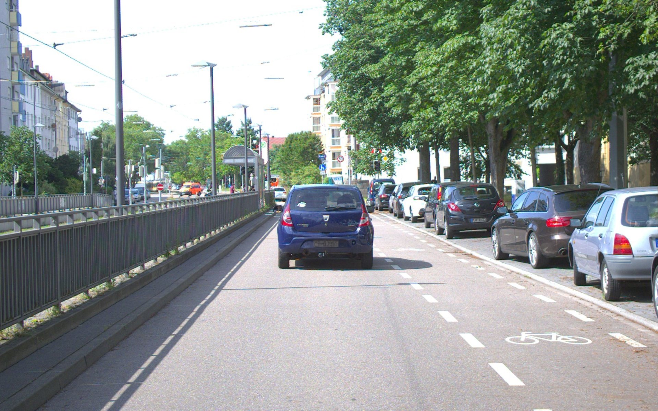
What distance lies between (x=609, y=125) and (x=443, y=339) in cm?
1743

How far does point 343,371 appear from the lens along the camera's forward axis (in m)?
9.59

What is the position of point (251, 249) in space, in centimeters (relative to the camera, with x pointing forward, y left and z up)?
(2677, 171, -109)

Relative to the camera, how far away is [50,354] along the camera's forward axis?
31.4 feet

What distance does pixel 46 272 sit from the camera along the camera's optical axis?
1046 centimetres

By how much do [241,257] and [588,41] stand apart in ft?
27.4

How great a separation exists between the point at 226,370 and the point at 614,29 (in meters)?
17.1

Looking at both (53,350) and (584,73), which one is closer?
(53,350)

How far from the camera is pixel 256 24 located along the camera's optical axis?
46.2 m

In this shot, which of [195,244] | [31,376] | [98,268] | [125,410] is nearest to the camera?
[125,410]

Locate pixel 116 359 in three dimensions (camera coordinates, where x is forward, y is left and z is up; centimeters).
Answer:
(1009, 181, -135)

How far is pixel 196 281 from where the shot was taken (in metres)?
17.3

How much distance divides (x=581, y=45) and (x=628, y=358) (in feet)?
47.4

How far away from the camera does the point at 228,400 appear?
27.0ft

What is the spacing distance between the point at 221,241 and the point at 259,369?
17183 millimetres

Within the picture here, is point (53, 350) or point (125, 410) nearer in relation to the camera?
point (125, 410)

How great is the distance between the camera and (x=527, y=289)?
55.4ft

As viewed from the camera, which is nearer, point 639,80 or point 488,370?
point 488,370

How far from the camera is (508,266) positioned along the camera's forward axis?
2173cm

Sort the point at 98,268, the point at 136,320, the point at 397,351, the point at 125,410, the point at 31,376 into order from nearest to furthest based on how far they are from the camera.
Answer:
the point at 125,410, the point at 31,376, the point at 397,351, the point at 136,320, the point at 98,268

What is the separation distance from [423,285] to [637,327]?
5358mm

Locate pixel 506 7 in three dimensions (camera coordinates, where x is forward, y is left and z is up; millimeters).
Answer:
(28790, -4405, 4730)

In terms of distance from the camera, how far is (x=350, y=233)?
19884 mm
